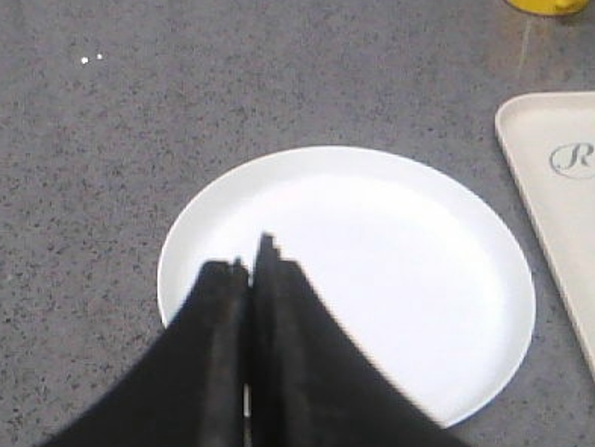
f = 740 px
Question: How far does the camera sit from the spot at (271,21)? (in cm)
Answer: The spot at (271,21) sits about 58.0 cm away.

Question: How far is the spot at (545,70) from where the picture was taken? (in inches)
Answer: Roughly 20.9 in from the viewpoint.

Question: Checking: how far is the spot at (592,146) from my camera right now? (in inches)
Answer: Its depth is about 18.5 in.

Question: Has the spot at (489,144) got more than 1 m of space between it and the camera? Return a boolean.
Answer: False

